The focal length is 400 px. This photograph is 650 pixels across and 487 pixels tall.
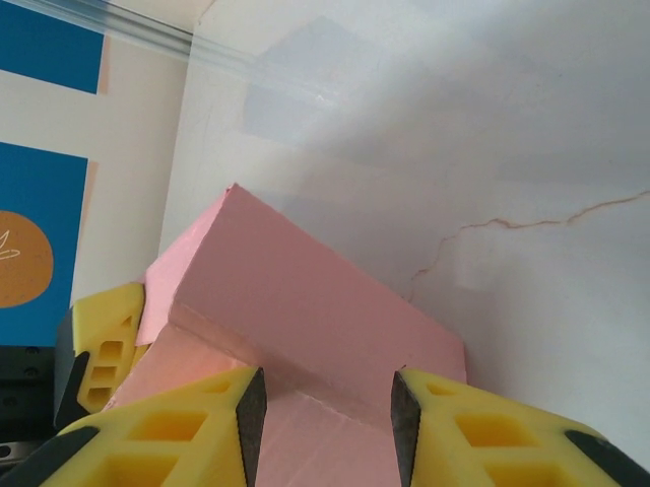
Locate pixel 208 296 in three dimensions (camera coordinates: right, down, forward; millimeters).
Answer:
(-27, 13, 96)

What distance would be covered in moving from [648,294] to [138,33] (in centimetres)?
77.7

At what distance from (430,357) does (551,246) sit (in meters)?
0.05

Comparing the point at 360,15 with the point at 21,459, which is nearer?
the point at 21,459

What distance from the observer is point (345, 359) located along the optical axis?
109 mm

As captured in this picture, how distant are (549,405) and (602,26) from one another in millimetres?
113

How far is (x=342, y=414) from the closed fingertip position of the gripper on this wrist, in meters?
0.02

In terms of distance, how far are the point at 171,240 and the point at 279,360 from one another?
0.59 metres

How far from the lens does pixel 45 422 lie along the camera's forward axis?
0.20 m

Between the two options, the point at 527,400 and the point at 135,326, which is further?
the point at 135,326

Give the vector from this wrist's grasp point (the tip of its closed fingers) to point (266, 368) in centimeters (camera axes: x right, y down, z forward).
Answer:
(-1.5, -0.2, 0.6)

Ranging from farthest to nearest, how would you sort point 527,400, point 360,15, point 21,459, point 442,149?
point 360,15, point 21,459, point 442,149, point 527,400

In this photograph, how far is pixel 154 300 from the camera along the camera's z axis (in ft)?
0.60

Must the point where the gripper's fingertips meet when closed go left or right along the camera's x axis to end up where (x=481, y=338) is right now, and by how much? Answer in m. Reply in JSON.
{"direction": "right", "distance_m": 0.055}

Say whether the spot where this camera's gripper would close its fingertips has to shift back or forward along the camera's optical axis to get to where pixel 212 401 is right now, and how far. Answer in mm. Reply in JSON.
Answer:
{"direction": "back", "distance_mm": 21}

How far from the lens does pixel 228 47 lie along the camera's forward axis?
47.2 centimetres

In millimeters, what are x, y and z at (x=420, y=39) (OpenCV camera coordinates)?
(45, -95, 184)

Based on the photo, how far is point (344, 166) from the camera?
227 millimetres

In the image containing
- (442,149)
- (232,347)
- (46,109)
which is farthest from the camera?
(46,109)

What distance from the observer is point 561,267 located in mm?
119

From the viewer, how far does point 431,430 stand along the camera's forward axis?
0.06 meters

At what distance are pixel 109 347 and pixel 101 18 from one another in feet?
2.16

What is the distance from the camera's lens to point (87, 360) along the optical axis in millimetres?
184

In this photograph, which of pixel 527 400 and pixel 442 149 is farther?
pixel 442 149

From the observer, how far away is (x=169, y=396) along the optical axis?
0.07 meters

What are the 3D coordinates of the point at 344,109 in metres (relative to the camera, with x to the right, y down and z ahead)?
(0.013, -0.079, 0.234)

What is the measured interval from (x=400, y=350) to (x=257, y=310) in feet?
0.16
